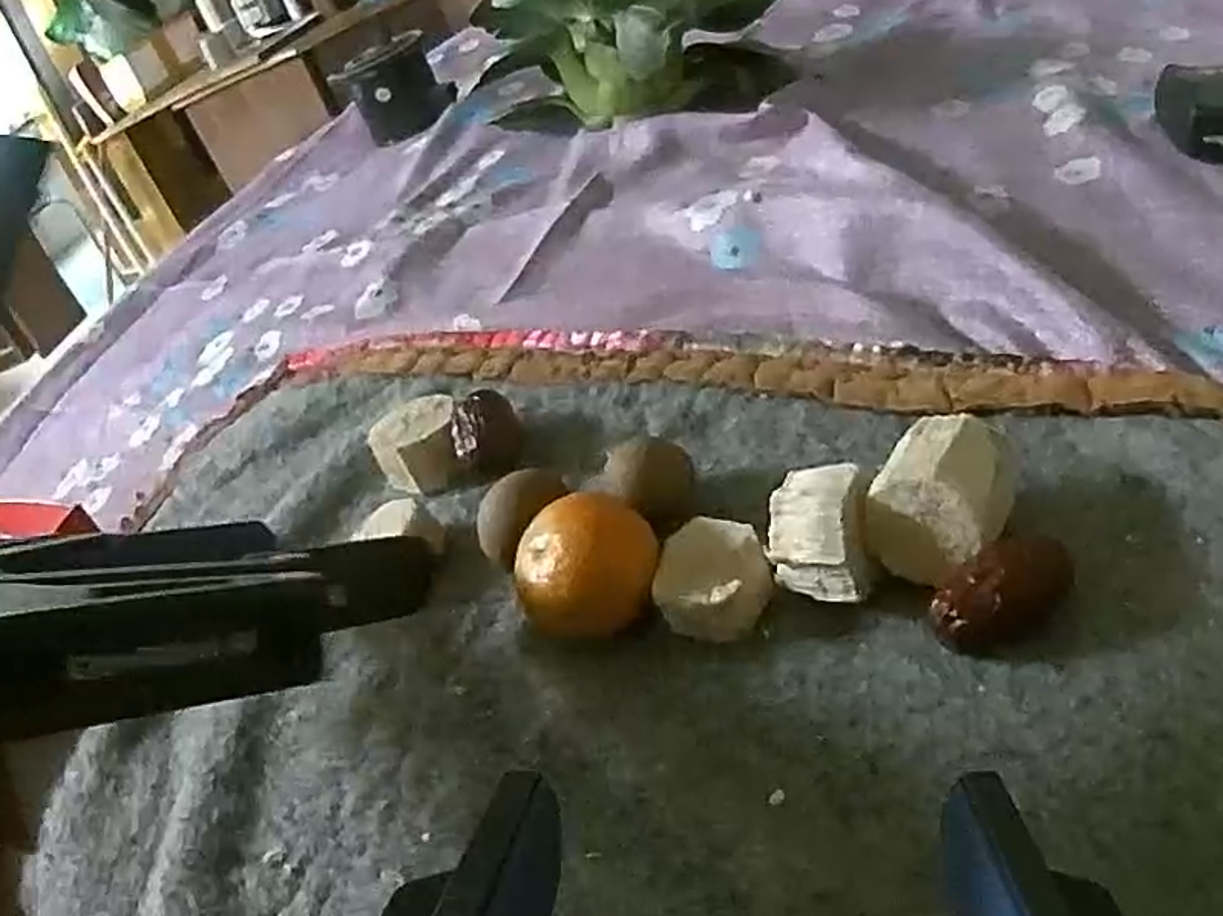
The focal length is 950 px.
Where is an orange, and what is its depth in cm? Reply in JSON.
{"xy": [586, 565], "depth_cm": 20.2}
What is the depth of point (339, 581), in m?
0.191
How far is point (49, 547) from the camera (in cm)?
18.6
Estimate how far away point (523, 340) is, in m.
0.304
